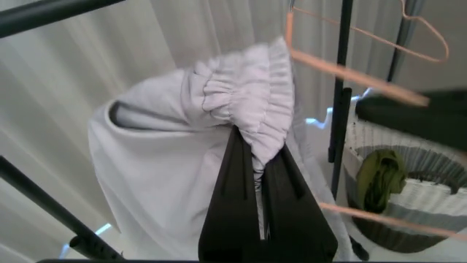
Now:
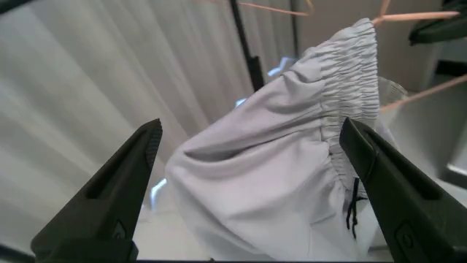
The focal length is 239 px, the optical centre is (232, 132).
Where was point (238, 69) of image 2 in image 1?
[317, 88]
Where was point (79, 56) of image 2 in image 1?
[172, 38]
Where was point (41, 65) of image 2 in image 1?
[138, 39]
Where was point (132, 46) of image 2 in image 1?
[221, 40]
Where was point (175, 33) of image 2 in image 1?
[265, 36]
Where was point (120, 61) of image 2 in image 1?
[205, 52]
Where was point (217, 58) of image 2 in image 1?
[299, 72]
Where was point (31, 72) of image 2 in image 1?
[128, 43]
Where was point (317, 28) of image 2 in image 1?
[425, 67]
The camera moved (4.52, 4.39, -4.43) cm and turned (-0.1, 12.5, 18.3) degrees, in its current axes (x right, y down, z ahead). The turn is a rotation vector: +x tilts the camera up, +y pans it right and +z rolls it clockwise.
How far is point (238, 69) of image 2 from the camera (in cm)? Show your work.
Match in image 1: (317, 88)
Lens distortion: small
Corrected for the turn = (317, 88) rotated by (0.1, -12.5, -18.3) degrees = (245, 74)
Parallax in x = 245 - 238 = 7 px, too small to triangulate
Estimated depth ≈ 158.3 cm
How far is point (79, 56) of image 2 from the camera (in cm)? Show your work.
Match in image 1: (172, 38)
Lens distortion: small
Corrected for the turn = (172, 38) rotated by (0.1, -12.5, -18.3) degrees = (83, 63)
Parallax in y = 63 - 56 = 7 px, too small to triangulate
Estimated depth ≈ 93.4 cm
